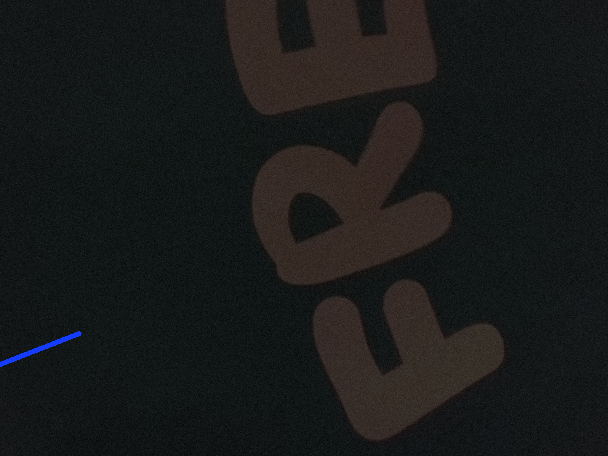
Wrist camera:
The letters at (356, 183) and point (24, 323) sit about 8 centimeters from each other.
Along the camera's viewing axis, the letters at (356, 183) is 21 centimeters out.
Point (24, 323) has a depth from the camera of 18 centimeters.
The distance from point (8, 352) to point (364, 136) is 9 centimeters.
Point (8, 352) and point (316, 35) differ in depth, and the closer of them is point (8, 352).
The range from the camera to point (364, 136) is 21 centimeters.
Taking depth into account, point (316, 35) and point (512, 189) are 6 centimeters apart.
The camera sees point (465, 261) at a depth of 22 centimeters.
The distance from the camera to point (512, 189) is 23 centimeters.
